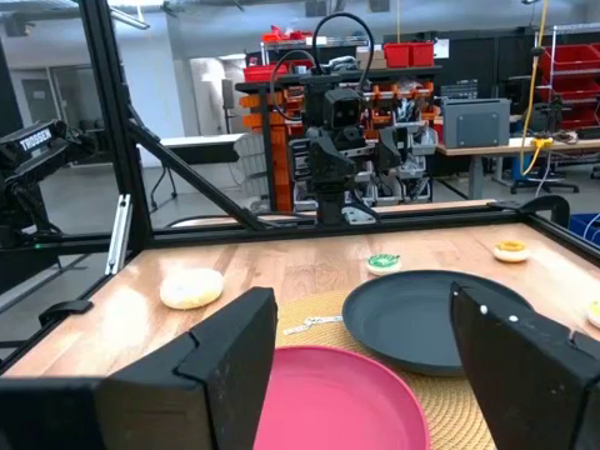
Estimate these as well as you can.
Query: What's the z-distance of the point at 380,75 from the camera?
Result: around 2.14m
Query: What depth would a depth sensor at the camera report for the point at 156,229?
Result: around 0.84m
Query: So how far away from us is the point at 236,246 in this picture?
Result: around 0.75m
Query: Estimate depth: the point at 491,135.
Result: around 2.13m
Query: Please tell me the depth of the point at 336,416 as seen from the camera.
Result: around 0.31m
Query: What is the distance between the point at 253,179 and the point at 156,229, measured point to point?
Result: around 2.12m
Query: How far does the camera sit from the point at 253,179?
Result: around 2.93m
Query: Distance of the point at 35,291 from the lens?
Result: around 2.72m
